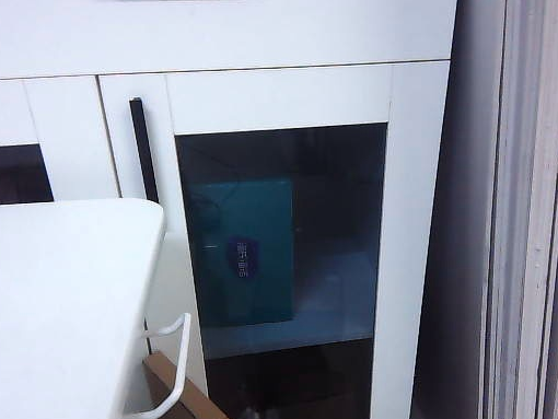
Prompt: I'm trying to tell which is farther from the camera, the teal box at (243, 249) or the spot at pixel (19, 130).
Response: the teal box at (243, 249)

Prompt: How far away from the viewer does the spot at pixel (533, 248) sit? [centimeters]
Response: 54.9 cm

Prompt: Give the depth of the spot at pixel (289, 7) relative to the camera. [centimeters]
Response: 54.3 cm

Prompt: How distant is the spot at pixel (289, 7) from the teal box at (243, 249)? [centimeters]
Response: 30.7 cm

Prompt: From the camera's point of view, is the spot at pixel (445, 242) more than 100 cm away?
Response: no

